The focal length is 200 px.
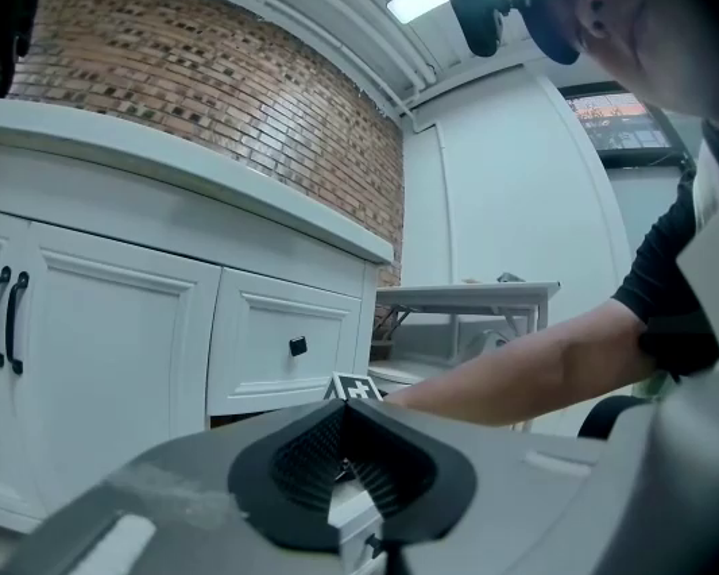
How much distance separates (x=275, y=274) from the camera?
318 millimetres

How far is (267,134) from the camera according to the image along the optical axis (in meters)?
0.735

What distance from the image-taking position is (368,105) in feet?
4.204

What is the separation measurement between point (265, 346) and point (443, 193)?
56.31 inches

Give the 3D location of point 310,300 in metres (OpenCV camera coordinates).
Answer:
(-0.088, 0.023, 0.360)

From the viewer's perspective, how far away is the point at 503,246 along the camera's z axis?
1.016 metres

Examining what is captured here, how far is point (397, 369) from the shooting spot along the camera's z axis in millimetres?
837

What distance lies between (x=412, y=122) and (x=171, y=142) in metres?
2.023

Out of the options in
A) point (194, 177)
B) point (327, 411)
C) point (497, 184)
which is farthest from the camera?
point (497, 184)

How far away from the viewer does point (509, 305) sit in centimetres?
63.4

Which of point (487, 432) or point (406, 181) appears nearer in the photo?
point (487, 432)

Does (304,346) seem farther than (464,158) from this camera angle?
No

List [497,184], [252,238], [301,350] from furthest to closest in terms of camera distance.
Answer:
[497,184], [301,350], [252,238]

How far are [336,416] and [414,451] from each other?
4.6 cm

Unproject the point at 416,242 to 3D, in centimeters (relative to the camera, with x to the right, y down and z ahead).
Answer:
(38.8, -30.7, 136.7)

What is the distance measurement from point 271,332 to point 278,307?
1.72 inches

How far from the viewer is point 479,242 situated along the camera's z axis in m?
1.104

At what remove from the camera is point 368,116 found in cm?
126.9

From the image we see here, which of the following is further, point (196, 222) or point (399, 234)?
point (399, 234)

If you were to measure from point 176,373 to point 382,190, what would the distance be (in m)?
1.403

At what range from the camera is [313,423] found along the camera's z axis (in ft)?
0.254

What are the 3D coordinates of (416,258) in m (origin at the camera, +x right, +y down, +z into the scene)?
(0.379, -0.193, 1.348)

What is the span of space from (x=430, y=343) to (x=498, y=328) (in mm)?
374
